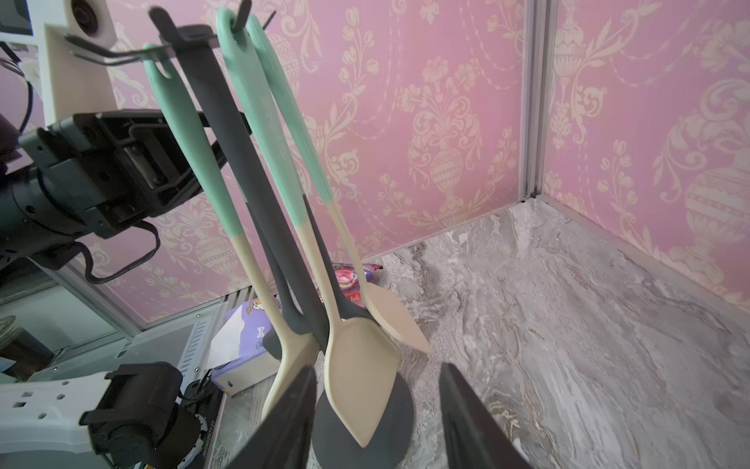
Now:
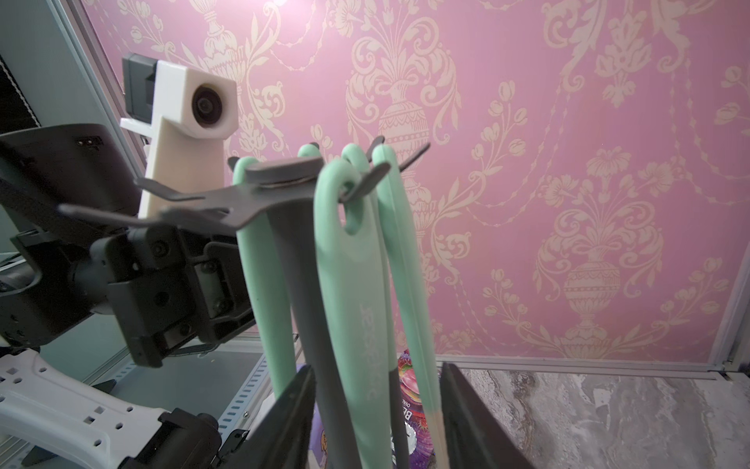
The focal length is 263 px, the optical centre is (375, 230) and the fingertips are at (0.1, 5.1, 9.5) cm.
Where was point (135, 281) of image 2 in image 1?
[76, 158]
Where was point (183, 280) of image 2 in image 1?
[116, 164]
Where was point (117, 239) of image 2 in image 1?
[44, 132]
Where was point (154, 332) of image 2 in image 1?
[111, 203]
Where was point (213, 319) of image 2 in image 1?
[154, 190]
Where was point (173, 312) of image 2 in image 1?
[117, 188]
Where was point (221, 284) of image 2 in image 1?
[151, 165]
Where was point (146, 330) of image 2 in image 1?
[101, 196]
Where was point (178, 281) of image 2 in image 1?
[112, 166]
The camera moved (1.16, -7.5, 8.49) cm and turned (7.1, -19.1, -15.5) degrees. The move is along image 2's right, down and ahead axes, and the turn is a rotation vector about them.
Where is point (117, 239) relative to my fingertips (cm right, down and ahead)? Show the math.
Same point in image 1: (44, 132)
Lens distortion: small
Without the rotation = (44, 132) rotated by (-7.1, 19.1, 15.5) degrees = (236, 136)
Parallax in x = 236 − 117 = 119 px
Pixels from centre = 236 − 375 = -139 px
Depth = (focal length × move right − pixels from centre × move ahead) / parallax = (263 × 1.16 − (-139) × 8.49) / 119 = (305.08 − (-1180.11)) / 119 = 1485.19 / 119 = 12.5 cm
Right of the camera = (x − centre x) × depth / focal length = (117 − 375) × 12.5 / 263 = -12.3 cm
Down from the camera = (y − centre y) × depth / focal length = (239 − 230) × 12.5 / 263 = 0.4 cm
From the fingertips = (right, down, depth) − fingertips = (-12.3, 0.4, 12.5) − (0.1, 5.1, 9.5) = (-12.4, -4.7, 3.0) cm
Between the fingers? no
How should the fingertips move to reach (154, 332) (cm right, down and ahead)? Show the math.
Same point in image 1: (111, 203)
Lens distortion: small
Without the rotation = (111, 203) rotated by (-7.1, 19.1, 15.5) degrees = (257, 194)
Parallax in y = 194 − 332 = -138 px
Pixels from centre = 194 − 230 = -36 px
Depth = (focal length × move down − pixels from centre × move ahead) / parallax = (263 × (-7.5) − (-36) × 8.49) / (-138) = (-1972.5 − (-305.64)) / (-138) = -1666.86 / (-138) = 12.1 cm
Right of the camera ≈ -10.2 cm
Down from the camera ≈ 4.4 cm
From the fingertips = (right, down, depth) − fingertips = (-10.2, 4.4, 12.1) − (0.1, 5.1, 9.5) = (-10.3, -0.7, 2.6) cm
Between the fingers? no
